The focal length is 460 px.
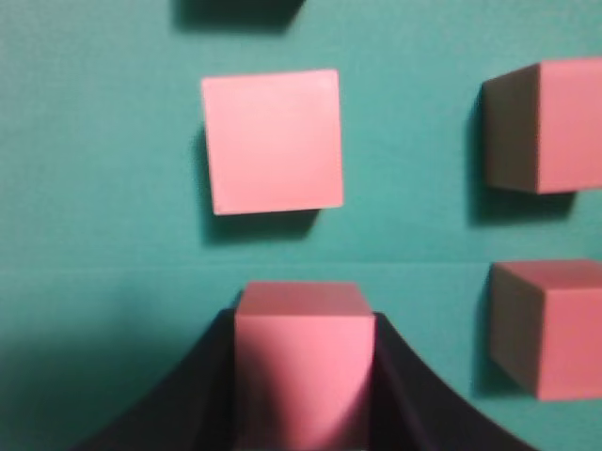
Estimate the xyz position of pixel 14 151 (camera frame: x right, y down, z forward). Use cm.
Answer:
(-8.3, -1.6, 13.4)

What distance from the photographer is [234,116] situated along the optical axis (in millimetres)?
101

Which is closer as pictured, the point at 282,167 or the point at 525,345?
the point at 282,167

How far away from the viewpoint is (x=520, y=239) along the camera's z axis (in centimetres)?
14.5

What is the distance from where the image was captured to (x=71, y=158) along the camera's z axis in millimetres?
135

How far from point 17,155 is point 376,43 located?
10.8cm

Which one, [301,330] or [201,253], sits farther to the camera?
[201,253]

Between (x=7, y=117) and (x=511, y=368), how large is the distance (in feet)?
0.527

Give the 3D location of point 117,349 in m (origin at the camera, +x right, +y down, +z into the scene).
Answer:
(-0.058, 0.044, 0.146)

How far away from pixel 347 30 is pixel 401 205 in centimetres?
5.4

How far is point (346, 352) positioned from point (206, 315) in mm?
60

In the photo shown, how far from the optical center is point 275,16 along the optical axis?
130mm

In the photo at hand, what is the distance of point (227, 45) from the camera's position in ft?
0.429

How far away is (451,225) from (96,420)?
5.07 inches

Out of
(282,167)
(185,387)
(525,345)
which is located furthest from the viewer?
(525,345)

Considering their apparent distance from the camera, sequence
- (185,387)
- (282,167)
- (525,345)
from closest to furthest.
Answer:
(185,387) < (282,167) < (525,345)

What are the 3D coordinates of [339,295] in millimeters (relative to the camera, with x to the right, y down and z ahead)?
(9, 22, 118)

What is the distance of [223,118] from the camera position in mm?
101

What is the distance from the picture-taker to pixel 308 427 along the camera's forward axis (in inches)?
4.02

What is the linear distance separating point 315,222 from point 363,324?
4.7 centimetres

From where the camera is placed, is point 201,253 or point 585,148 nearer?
point 585,148

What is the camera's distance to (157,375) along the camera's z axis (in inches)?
5.82

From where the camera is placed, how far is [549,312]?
0.385ft
